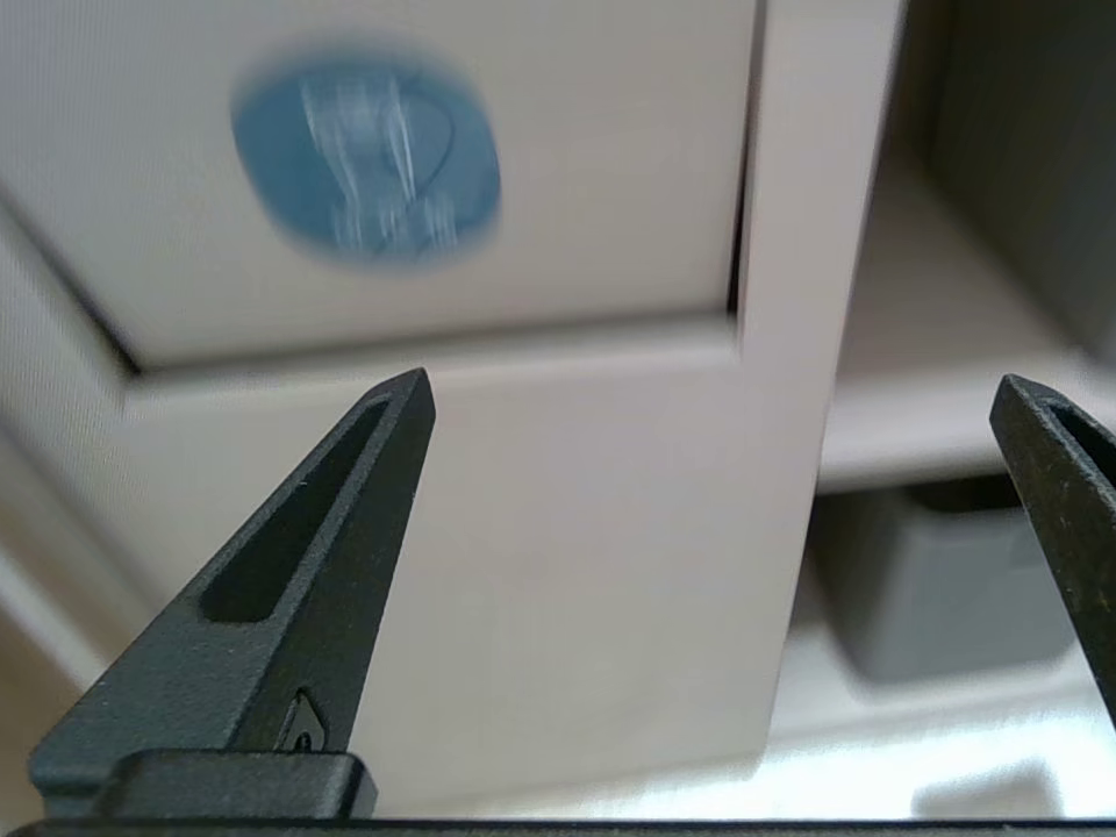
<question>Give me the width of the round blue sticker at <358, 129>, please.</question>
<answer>3.8 inches</answer>
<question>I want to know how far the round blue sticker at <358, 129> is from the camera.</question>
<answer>11.3 inches</answer>
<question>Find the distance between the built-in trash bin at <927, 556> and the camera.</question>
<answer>23.2 inches</answer>
